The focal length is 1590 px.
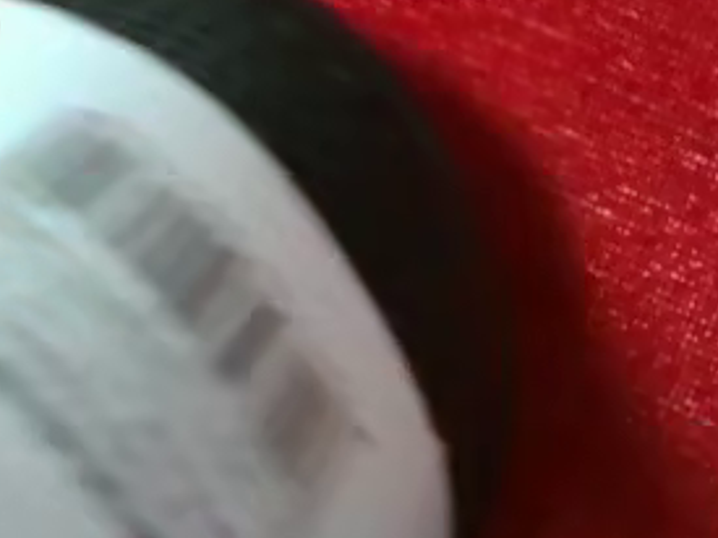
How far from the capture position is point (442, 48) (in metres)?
0.15

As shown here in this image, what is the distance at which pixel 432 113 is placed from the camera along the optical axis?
0.15 meters

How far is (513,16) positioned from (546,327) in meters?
0.03

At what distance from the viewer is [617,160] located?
5.94 inches

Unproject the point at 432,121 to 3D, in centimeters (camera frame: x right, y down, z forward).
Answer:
(0.7, -1.4, 15.2)

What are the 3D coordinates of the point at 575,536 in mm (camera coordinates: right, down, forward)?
(20, 25, 152)

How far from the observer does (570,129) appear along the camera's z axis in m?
0.15

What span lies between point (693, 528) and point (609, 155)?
1.37 inches

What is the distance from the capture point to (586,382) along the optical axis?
15.2 centimetres

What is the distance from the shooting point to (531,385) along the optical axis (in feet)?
0.50

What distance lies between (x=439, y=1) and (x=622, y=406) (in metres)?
0.04

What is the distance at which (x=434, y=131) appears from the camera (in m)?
0.15

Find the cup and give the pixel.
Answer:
(69, 262)

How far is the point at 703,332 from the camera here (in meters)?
0.15

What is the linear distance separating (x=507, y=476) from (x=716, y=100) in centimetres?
4.0
